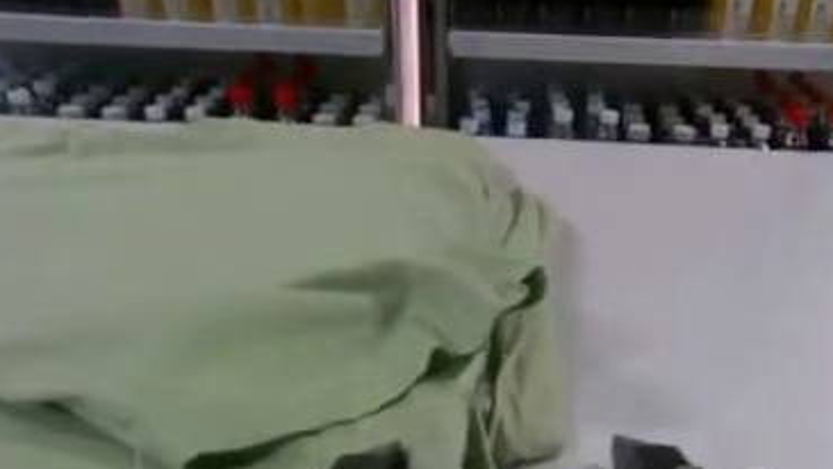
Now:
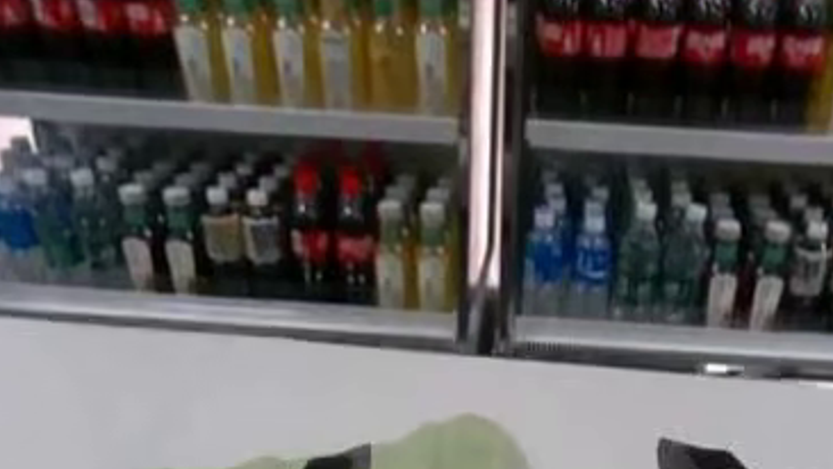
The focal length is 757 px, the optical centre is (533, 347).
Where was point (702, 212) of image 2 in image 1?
[614, 116]
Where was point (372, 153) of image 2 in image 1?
[304, 71]
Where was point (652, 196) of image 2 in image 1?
[568, 104]
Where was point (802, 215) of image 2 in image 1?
[707, 120]
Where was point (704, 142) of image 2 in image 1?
[611, 47]
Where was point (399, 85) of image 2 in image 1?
[327, 0]
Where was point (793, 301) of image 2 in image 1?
hidden
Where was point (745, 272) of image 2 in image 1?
hidden
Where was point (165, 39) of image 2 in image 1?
out of view
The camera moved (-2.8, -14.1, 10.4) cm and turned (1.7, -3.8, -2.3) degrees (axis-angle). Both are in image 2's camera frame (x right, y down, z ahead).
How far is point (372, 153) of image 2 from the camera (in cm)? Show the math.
In image 1: (304, 71)
Lens distortion: small
Corrected for the turn = (304, 71) rotated by (-1.7, 3.8, 2.3) degrees = (370, 93)
Parallax in y = 93 - 153 = -60 px
Pixels from centre = 93 - 347 = -254 px
Depth = (focal length * move down - pixels from centre * move ahead) / parallax = (757 * (-14.1) - (-254) * 10.4) / (-60) = (-10673.7 - (-2641.6)) / (-60) = -8032.1 / (-60) = 133.9 cm
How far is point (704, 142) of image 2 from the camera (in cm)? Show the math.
In image 1: (611, 47)
Lens distortion: small
Corrected for the turn = (611, 47) rotated by (-1.7, 3.8, 2.3) degrees = (673, 74)
Parallax in y = 74 - 142 = -68 px
Pixels from centre = 74 - 347 = -273 px
Depth = (focal length * move down - pixels from centre * move ahead) / parallax = (757 * (-14.1) - (-273) * 10.4) / (-68) = (-10673.7 - (-2839.2)) / (-68) = -7834.5 / (-68) = 115.2 cm
